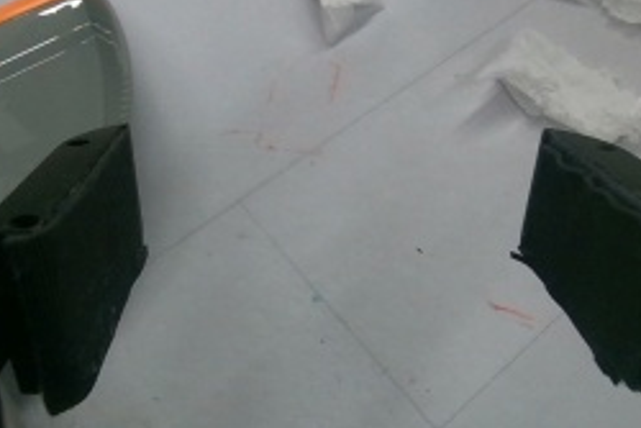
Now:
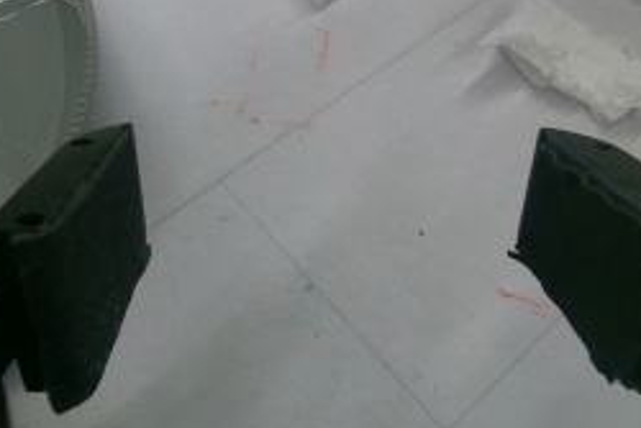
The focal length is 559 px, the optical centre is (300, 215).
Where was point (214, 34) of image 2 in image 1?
[235, 70]
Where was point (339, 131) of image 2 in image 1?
[347, 158]
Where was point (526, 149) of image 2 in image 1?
[520, 174]
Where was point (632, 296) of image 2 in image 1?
on the gripper
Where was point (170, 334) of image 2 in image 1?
[191, 338]
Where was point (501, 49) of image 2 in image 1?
[499, 82]
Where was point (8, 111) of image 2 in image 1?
[54, 140]
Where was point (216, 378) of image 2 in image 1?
[231, 377]
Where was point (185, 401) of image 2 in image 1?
[204, 397]
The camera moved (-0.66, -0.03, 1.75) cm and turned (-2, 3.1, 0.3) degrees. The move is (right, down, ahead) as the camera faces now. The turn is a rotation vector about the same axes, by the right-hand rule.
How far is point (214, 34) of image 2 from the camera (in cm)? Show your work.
In image 1: (235, 70)
Lens distortion: small
Without the rotation = (235, 70) rotated by (2, -3.1, -0.3) degrees = (202, 48)
Disparity in y = 48 - 34 = 14 px
Pixels from centre = 48 - 215 = -167 px
Depth = (focal length * move down - pixels from centre * move ahead) / disparity = (559 * (-0.03) - (-167) * 1.75) / 14 = (-16.77 - (-292.25)) / 14 = 275.48 / 14 = 19.7 cm
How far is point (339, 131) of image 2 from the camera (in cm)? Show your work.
In image 1: (347, 158)
Lens distortion: small
Without the rotation = (347, 158) rotated by (2, -3.1, -0.3) degrees = (316, 138)
Disparity in x = 316 - 339 = -23 px
Pixels from centre = 316 - 300 = 16 px
Depth = (focal length * move right - pixels from centre * move ahead) / disparity = (559 * (-0.66) - 16 * 1.75) / (-23) = (-368.94 - 28) / (-23) = -396.94 / (-23) = 17.3 cm
